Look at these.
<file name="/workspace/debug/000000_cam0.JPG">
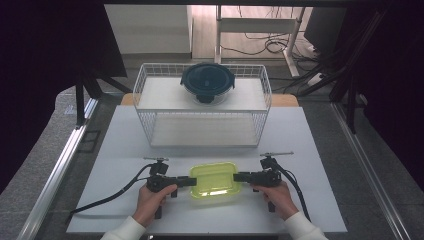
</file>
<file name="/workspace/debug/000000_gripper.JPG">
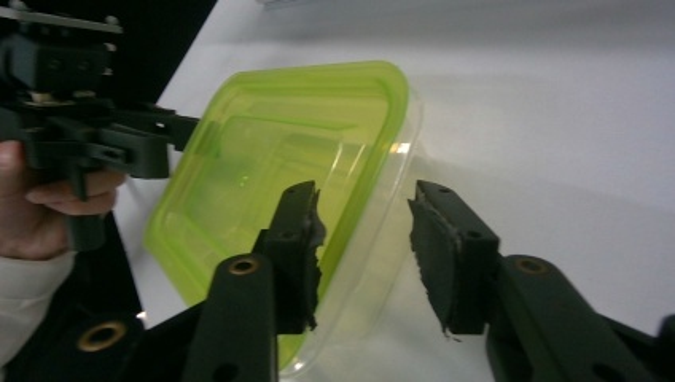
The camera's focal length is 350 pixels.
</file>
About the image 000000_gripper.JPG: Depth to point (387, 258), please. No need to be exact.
I'd estimate 15 centimeters.
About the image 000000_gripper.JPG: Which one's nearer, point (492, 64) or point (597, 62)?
Point (597, 62), it seems.
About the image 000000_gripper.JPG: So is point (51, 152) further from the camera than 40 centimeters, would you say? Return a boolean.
false
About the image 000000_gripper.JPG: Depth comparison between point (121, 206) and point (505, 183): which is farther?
I think point (121, 206).
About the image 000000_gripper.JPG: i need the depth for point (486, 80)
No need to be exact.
It's 15 centimeters away.
